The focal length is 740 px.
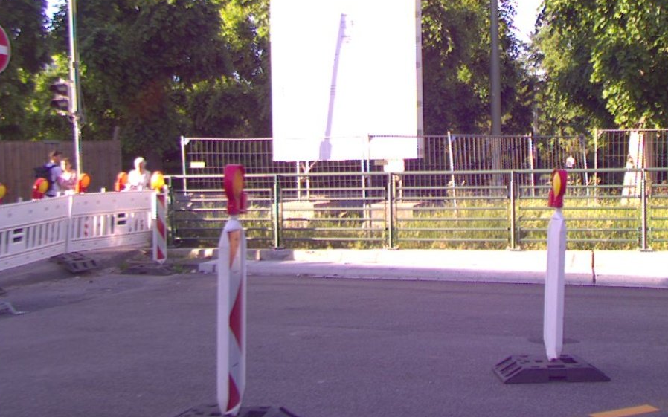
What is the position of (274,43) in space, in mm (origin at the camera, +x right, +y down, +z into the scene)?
(-1172, -3220, 15055)

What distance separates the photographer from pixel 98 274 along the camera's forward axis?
11.9m

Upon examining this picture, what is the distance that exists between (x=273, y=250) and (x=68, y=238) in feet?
10.5

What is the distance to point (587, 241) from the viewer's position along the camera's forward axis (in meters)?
11.5

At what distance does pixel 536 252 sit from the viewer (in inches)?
438

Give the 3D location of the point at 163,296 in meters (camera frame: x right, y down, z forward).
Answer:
(-2.07, 1.03, 9.45)

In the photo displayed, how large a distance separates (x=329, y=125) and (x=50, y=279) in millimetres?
5849

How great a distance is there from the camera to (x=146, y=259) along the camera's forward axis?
12675mm

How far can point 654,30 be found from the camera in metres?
16.2

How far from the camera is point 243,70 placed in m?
28.7

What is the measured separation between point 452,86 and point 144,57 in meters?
10.9

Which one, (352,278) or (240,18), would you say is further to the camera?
(240,18)

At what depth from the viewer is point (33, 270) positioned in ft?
37.8

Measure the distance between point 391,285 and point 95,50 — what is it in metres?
12.4

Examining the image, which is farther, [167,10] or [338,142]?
[167,10]

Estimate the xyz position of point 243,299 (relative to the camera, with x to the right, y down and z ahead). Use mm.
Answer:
(-1059, 1053, 9130)

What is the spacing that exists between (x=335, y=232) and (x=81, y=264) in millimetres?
4018

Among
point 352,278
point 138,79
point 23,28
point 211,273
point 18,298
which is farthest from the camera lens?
point 23,28

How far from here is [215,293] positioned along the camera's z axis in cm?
969

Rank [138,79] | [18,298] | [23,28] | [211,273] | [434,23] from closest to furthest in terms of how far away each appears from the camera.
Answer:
[18,298], [211,273], [434,23], [138,79], [23,28]

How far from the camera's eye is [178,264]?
12.3 meters

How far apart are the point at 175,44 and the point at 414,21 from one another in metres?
8.54

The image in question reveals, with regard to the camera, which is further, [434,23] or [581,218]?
[434,23]
